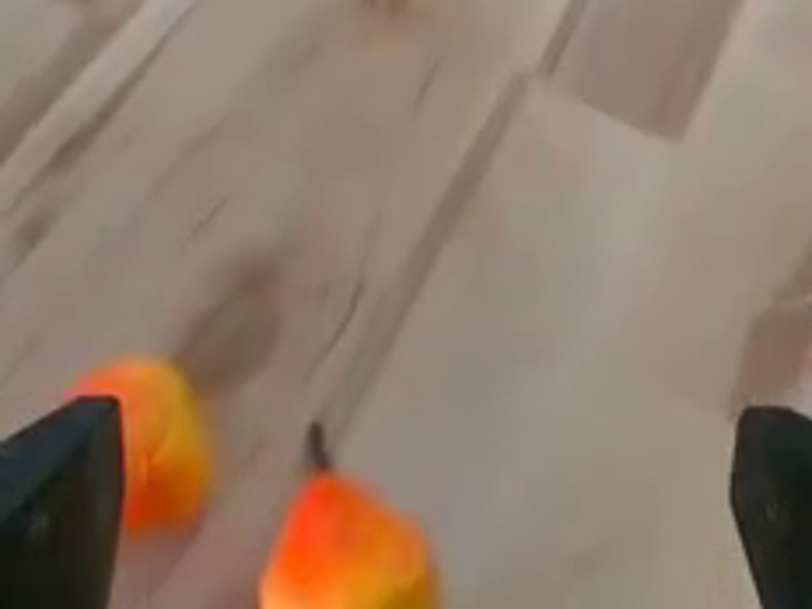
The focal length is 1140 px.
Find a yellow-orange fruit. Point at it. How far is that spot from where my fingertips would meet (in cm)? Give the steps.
Where the fingertips would meet: at (427, 469), depth ~ 11.0 cm
Yellow-orange fruit: at (162, 432), depth ~ 19.6 cm
Ahead = object depth - fingertip depth = 19.6 - 11.0 = 8.6 cm
Right of the fingertips ~ -3.8 cm
Down from the fingertips ~ 0.9 cm
Straight-line distance = sqrt(ahead**2 + right**2 + down**2) = sqrt(8.6**2 + (-3.8)**2 + 0.9**2) = 9.4 cm
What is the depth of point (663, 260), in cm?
25.9
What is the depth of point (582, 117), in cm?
27.8
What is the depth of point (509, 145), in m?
0.271
